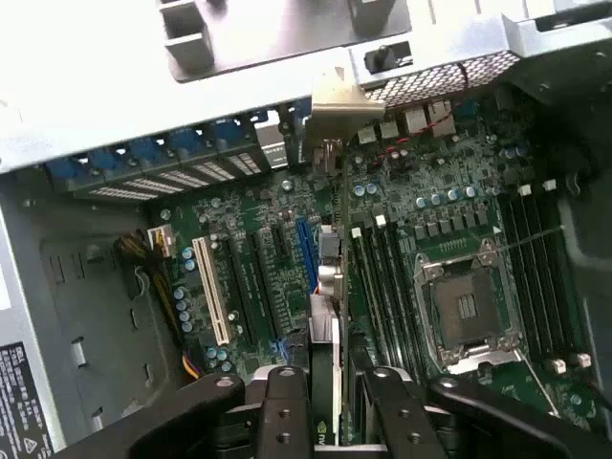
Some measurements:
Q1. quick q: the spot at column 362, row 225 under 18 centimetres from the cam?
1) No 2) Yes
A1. 1)

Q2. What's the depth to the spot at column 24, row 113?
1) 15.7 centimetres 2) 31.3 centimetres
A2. 2)

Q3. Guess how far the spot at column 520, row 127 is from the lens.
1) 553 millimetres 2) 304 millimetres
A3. 2)

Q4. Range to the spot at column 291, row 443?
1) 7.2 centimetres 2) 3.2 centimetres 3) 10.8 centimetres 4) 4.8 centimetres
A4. 1)

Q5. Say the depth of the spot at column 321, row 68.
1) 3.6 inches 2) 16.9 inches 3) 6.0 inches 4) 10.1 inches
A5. 3)

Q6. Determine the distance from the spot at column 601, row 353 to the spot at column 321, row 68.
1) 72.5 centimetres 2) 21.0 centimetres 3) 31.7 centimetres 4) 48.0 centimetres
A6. 3)

